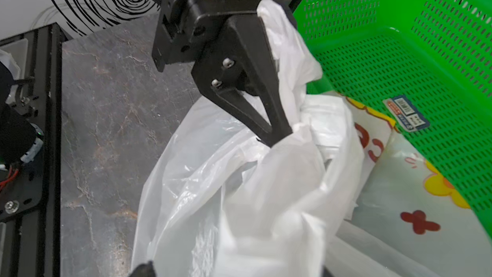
Looking down the gripper's axis, how far ahead of the tips is the paper tag in m? A rough figure will do. Digits only.
0.26
The paper tag: left or right of the hand?
right
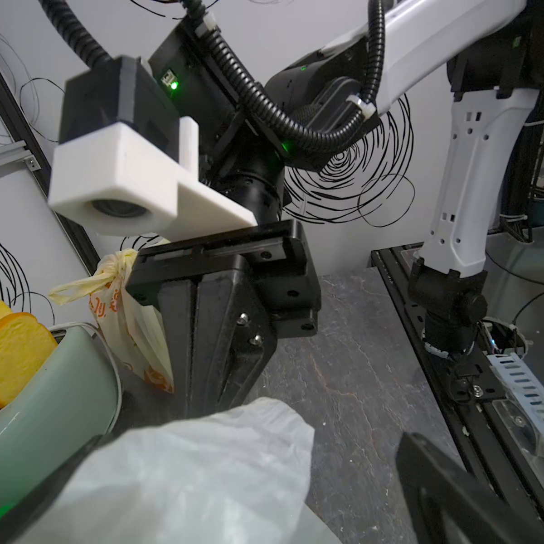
Looking down the gripper's axis, how far ahead of the tips is the plastic bag at <132, 325> in m? A rough figure will do. Digits only.
0.33
The plastic bag at <132, 325>: left or right of the hand?
left
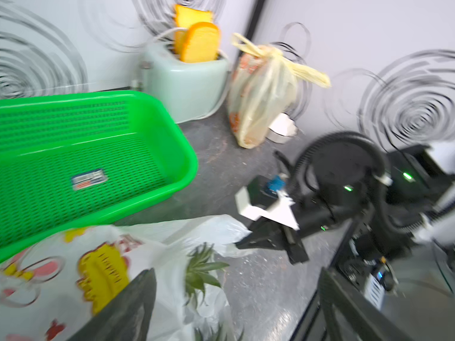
Looking down the gripper's axis, how far ahead of the tips is the plastic bag at <35, 299> in m? A rough figure will do. Digits only.
0.05
The plastic bag at <35, 299>: left or right of the hand?
left
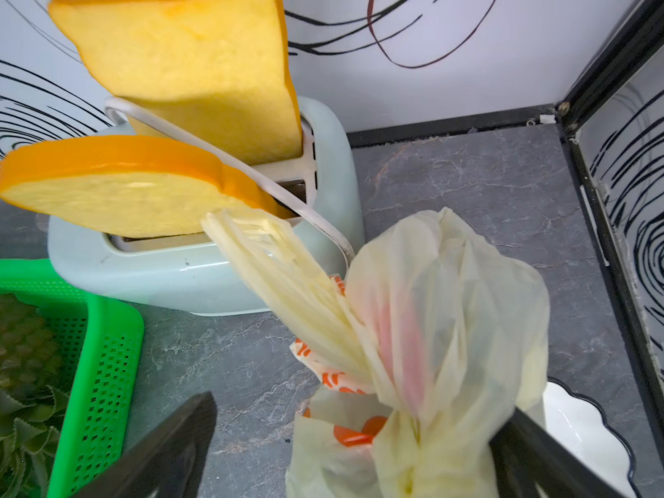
Looking down the gripper's axis, how far ahead of the tips is the green basket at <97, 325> in m? A rough figure will do. Digits only.
0.12
The green basket: left or right of the hand?
left
